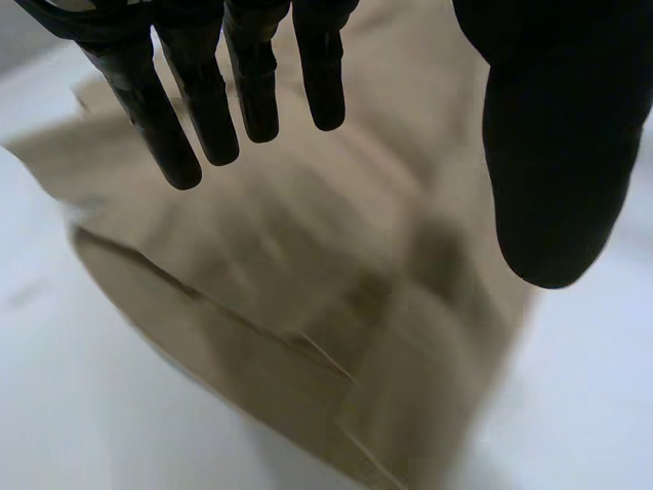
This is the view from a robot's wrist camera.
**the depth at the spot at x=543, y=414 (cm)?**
I'd estimate 22 centimeters.

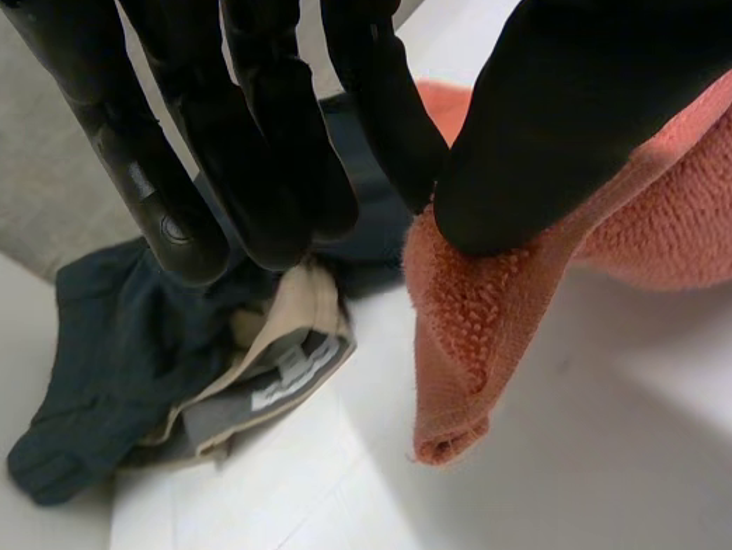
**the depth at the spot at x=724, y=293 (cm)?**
I'd estimate 20 centimeters.

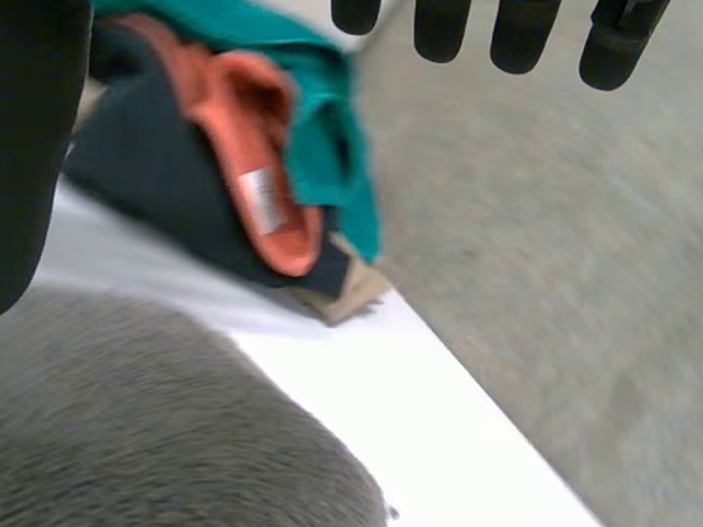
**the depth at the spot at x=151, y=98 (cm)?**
I'd estimate 43 centimeters.

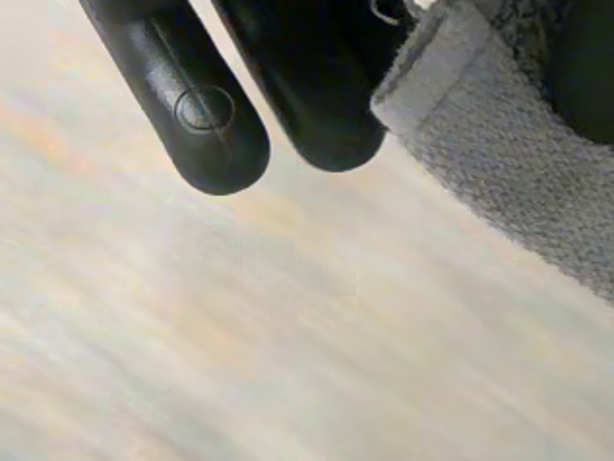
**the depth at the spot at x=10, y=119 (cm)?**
I'd estimate 57 centimeters.

